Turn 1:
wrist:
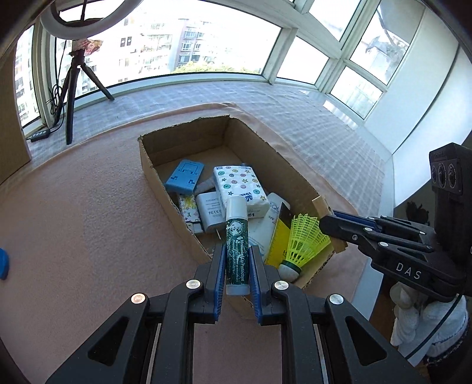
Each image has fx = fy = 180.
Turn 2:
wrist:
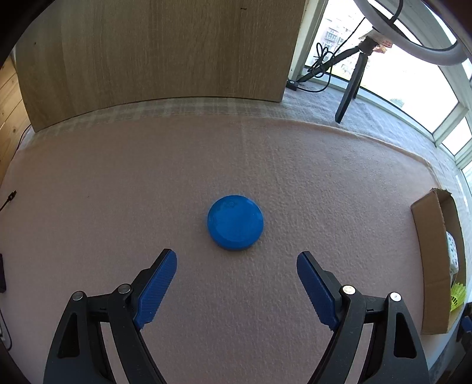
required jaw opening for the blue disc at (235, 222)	5.0 cm.
